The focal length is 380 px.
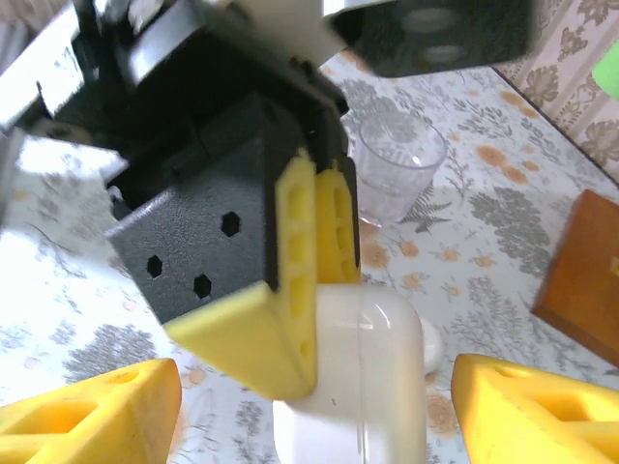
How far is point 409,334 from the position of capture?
9.6 cm

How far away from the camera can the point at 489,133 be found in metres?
0.536

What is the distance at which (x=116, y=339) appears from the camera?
11.09 inches

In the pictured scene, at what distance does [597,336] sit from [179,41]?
1.299 feet

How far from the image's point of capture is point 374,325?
96 mm

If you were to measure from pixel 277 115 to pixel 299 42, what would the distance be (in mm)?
36

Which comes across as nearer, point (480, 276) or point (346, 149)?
point (346, 149)

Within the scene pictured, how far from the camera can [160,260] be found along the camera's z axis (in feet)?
0.326

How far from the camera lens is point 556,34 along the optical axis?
0.569m

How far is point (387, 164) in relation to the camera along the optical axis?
31.9 cm

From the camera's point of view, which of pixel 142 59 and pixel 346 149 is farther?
pixel 346 149

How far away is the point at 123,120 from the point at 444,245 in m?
0.354

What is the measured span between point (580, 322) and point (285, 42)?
0.359 meters

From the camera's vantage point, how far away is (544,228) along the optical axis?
16.85 inches

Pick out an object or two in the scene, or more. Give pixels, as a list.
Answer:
- clear glass cup (401,164)

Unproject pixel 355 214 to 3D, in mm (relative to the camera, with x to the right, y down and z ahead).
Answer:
(15, -6, 135)

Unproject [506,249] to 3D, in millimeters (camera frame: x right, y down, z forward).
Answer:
(206, 19, 398)

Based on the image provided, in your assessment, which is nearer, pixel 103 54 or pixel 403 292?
pixel 103 54
